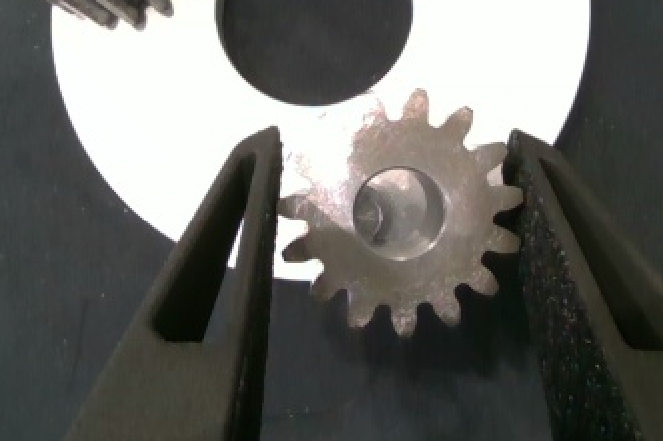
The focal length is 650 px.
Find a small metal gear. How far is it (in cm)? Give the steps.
Location: (438, 230)
Opposite edges: (312, 293), (504, 144)
Apparent span = sqrt((504 - 312)**2 + (293 - 144)**2) = 243 px
Actual span ~ 4.1 cm
Distance from the camera = focal length * actual span / apparent span = 650 * 4.1 / 243 = 11.0 cm
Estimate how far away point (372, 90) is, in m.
0.167
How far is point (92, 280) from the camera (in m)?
0.174
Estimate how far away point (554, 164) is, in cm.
10.7
